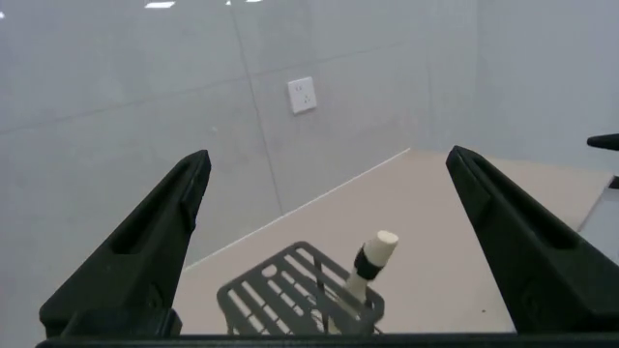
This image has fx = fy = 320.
Operator: Find the depth of the spot at column 55, row 24. Give it in millimeters.
Robot: ~488 millimeters
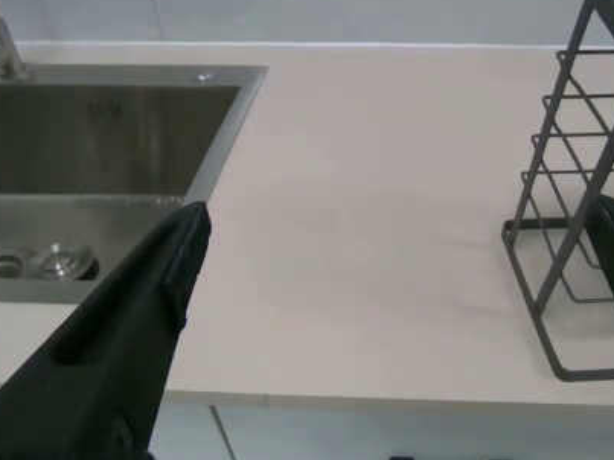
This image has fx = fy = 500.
Operator: Find the depth of the spot at column 582, row 308. Give it in millimeters.
Robot: ~331 millimeters
